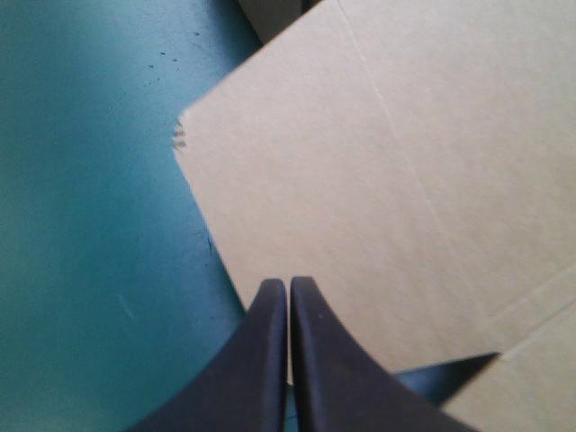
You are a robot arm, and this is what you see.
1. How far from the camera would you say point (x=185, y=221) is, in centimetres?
Point (x=185, y=221) sits about 26.2 centimetres away.
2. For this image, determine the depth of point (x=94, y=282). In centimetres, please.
Roughly 24.5 centimetres from the viewpoint.
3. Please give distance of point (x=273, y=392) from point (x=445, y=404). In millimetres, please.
approx 185 millimetres
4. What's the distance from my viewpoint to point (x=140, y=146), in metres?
It's about 0.282 metres away.
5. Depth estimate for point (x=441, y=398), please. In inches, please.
I'd say 9.0 inches.
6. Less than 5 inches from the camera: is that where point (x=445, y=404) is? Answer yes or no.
no
